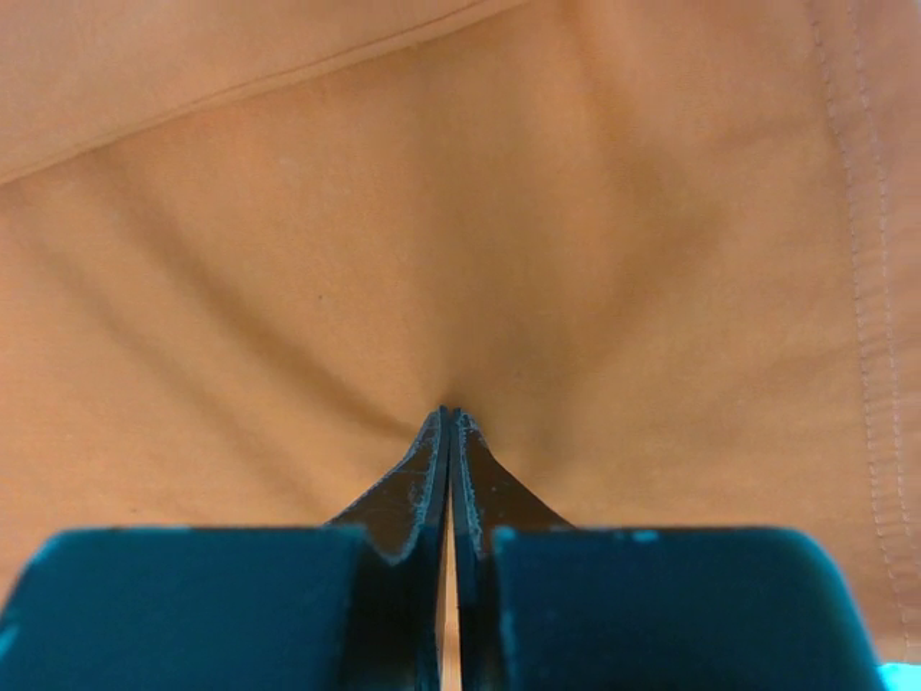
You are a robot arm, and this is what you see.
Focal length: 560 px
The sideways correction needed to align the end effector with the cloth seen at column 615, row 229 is 3.9 cm right.
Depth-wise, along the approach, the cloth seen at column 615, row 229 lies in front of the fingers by 2.6 cm.
